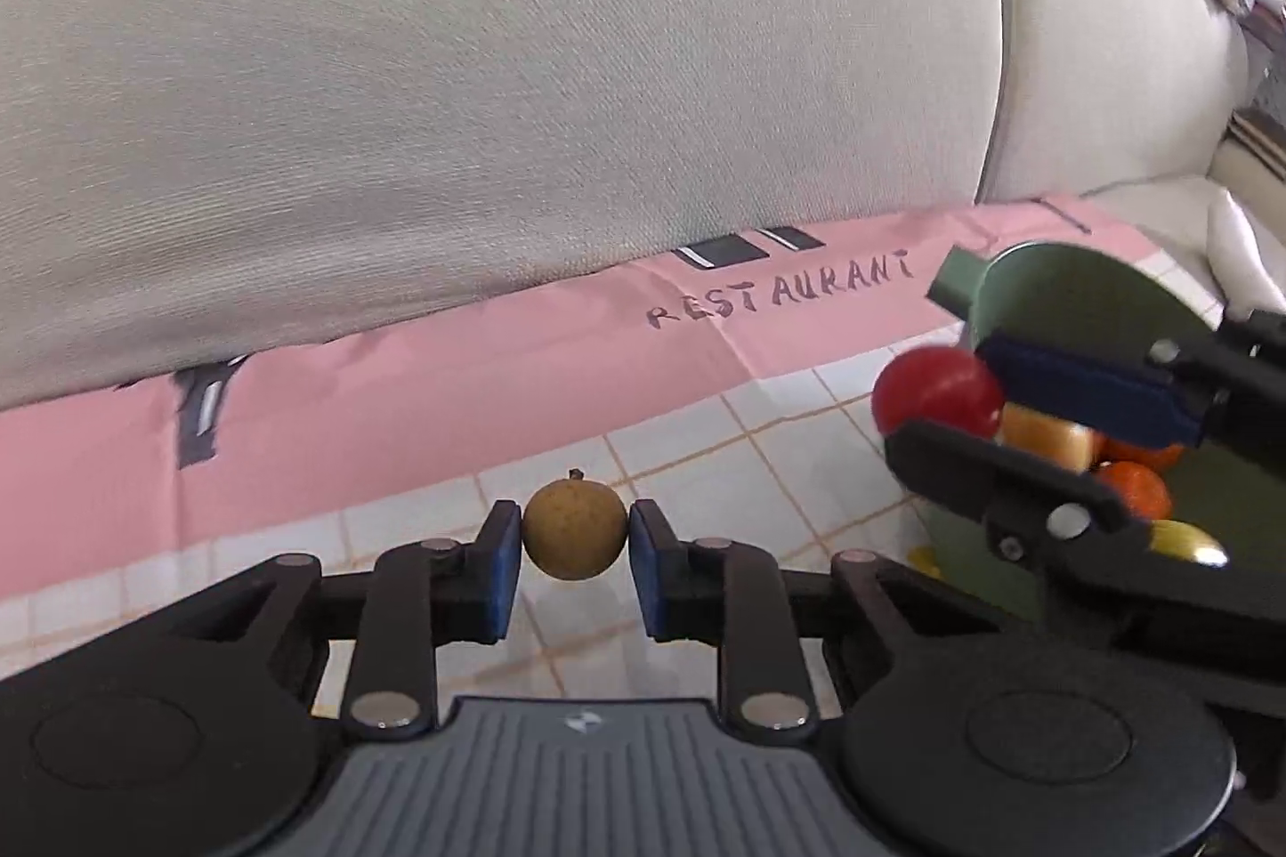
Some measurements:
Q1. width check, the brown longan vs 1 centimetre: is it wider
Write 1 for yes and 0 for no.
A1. 1

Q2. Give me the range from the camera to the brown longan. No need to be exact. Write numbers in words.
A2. Fourteen centimetres

